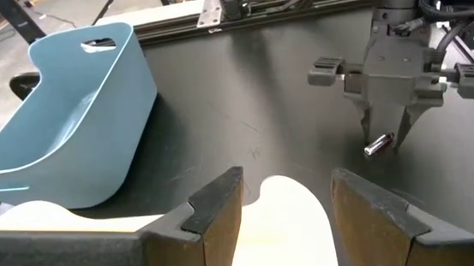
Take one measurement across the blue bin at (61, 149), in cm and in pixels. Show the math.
True span ≈ 18.6 cm
Edges: (26, 99), (138, 141)
Span in the image = √((138 - 26)² + (141 - 99)²) = 120 px
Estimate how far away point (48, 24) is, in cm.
303.1
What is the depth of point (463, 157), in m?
0.32
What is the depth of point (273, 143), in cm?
37.9
